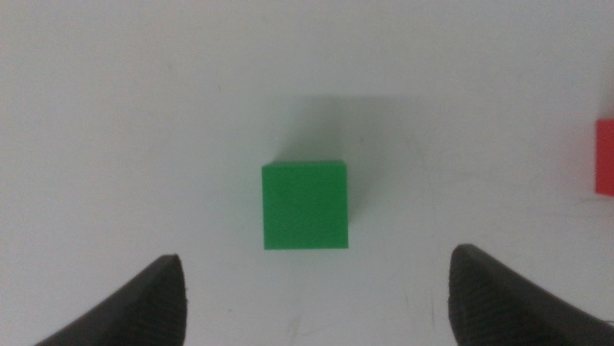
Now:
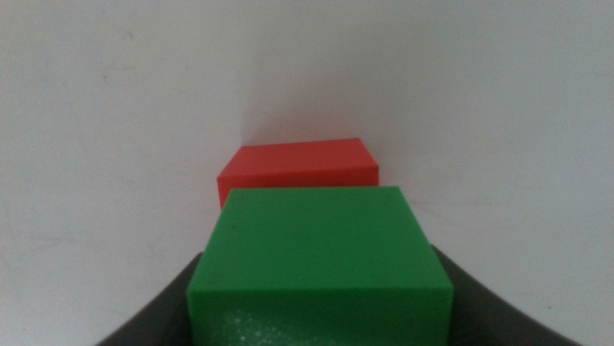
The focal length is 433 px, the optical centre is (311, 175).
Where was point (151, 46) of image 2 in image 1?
[546, 52]
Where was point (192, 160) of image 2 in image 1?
[562, 122]
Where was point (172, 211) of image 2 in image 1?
[545, 156]
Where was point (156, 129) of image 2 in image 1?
[543, 102]
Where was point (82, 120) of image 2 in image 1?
[497, 95]
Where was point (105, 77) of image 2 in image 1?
[516, 70]
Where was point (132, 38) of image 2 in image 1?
[536, 47]
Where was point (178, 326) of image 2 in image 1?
on the gripper
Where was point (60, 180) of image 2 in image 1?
[478, 132]
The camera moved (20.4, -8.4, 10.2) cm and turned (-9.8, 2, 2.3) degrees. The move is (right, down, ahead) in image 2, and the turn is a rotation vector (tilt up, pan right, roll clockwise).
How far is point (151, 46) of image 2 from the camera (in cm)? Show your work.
Match in image 1: (546, 52)
Lens distortion: small
Without the rotation = (546, 52) rotated by (9.8, -2, -2.3) degrees = (535, -40)
Disparity in x = 535 − 151 = 384 px
Pixels from centre = 535 − 311 = 224 px
Depth = (focal length × move right − pixels from centre × move ahead) ÷ disparity = (433 × 20.4 − 224 × 10.2) ÷ 384 = (8833.2 − 2284.8) ÷ 384 = 6548.4 ÷ 384 = 17.1 cm
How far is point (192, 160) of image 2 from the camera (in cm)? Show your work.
Match in image 1: (562, 122)
Lens distortion: small
Without the rotation = (562, 122) rotated by (9.8, -2, -2.3) degrees = (547, 36)
Disparity in x = 547 − 192 = 355 px
Pixels from centre = 547 − 311 = 236 px
Depth = (focal length × move right − pixels from centre × move ahead) ÷ disparity = (433 × 20.4 − 236 × 10.2) ÷ 355 = (8833.2 − 2407.2) ÷ 355 = 6426 ÷ 355 = 18.1 cm
